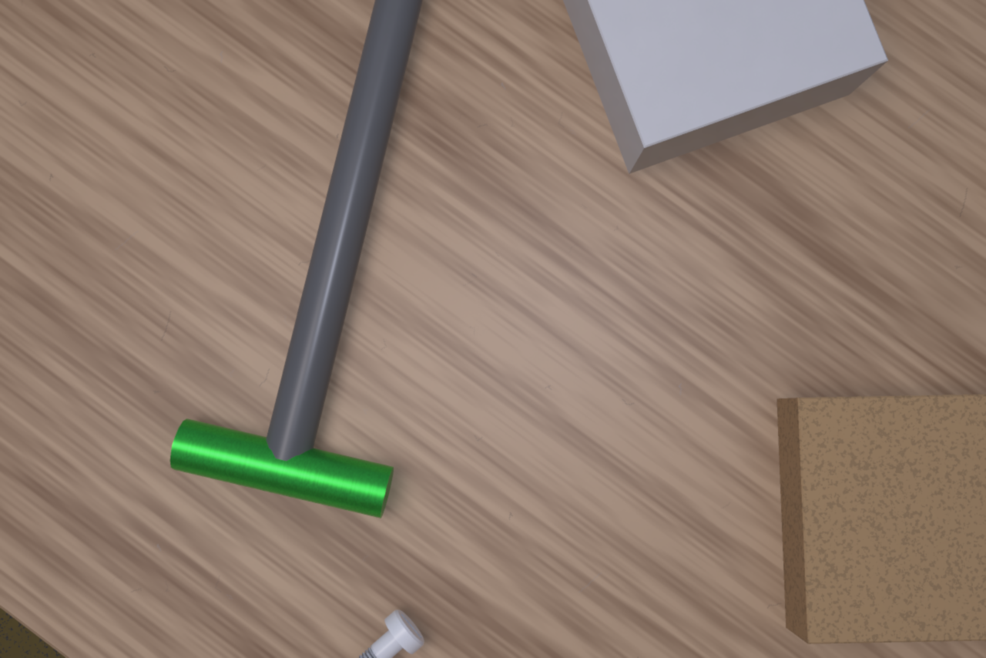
If I'm looking through this camera, how far away is the hammer @ (322, 308)? [inches] Format: JSON
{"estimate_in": 21}
Depth estimate for pixel (907, 449), please. [inches] Format: JSON
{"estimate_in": 20}
How far away from the viewer does pixel (54, 413) sit? [inches] Format: JSON
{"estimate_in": 21}
What's the distance from my viewpoint to pixel (787, 512)? [inches] Format: JSON
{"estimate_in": 21}
Estimate the distance from the camera to pixel (560, 549). [inches] Format: JSON
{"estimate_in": 21}
